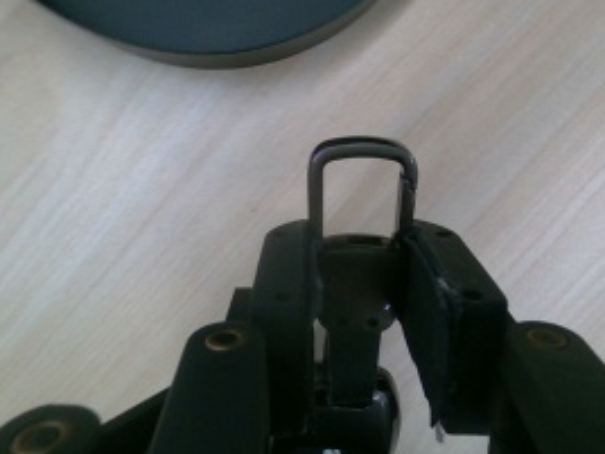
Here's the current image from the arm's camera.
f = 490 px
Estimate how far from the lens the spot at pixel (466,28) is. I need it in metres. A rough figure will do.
Around 0.16 metres.
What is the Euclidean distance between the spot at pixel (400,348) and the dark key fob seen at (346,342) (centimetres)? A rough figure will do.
Around 9 centimetres.
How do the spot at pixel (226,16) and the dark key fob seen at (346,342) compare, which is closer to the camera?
The dark key fob seen at (346,342).
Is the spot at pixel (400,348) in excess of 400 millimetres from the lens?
No.
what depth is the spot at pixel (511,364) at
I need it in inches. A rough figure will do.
Around 3 inches.
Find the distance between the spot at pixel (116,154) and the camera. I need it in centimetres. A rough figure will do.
Around 16 centimetres.
